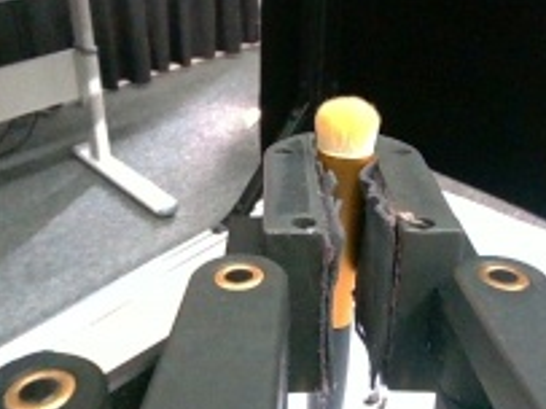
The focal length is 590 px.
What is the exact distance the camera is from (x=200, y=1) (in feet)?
8.006

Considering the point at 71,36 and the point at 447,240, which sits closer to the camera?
the point at 447,240

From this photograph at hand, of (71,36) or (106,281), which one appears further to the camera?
(71,36)

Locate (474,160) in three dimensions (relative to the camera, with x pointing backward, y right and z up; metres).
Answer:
(-1.393, 0.486, 0.107)

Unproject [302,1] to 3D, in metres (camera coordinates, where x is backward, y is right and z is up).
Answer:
(-1.452, 0.076, 0.516)

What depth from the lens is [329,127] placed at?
0.097 meters

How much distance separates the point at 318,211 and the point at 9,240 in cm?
166.9

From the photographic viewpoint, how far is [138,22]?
2252 millimetres

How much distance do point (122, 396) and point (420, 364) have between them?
0.141ft

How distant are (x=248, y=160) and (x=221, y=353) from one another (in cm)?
189.0

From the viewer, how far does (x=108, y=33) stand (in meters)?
2.215

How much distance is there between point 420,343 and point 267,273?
1.03 inches

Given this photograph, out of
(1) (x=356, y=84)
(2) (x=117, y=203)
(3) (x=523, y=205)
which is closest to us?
(3) (x=523, y=205)

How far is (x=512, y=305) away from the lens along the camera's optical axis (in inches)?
2.66

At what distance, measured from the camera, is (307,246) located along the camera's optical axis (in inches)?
3.14

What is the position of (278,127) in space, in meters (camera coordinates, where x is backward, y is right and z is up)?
(-1.655, 0.016, 0.219)

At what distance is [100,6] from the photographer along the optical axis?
213.8 cm

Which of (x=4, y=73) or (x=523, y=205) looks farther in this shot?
(x=4, y=73)

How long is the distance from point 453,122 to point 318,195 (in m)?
1.384

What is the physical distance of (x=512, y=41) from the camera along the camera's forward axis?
1214mm

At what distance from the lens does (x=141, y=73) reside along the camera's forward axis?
2.385m

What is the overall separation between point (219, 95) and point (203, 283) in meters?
2.348

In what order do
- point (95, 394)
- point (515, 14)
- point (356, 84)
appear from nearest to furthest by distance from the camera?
1. point (95, 394)
2. point (515, 14)
3. point (356, 84)
